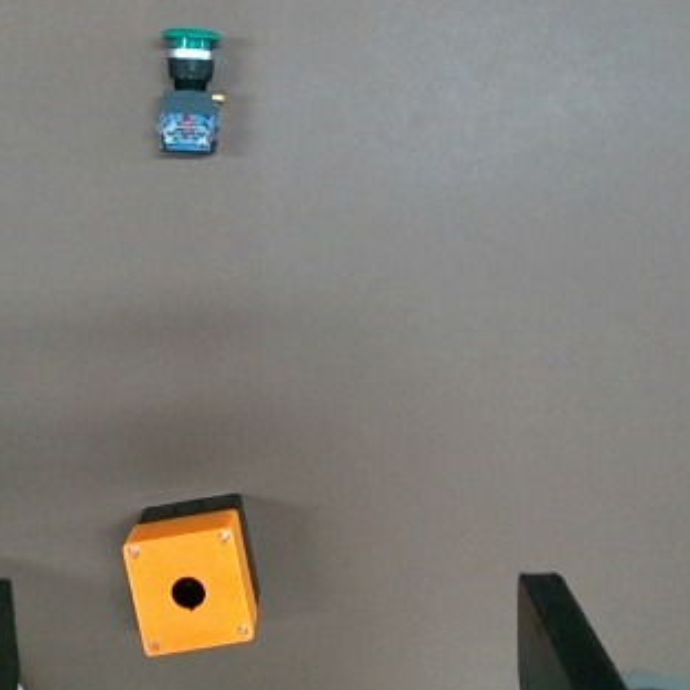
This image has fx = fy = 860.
If a spotlight crossed the photo starting at the right edge, would it light the cabinet seen at [193, 576] before or after lighting the centre?
after
To push the cabinet seen at [193, 576] off the farther of the photo's left and right edges, which side of it do I poke, left or right?
left
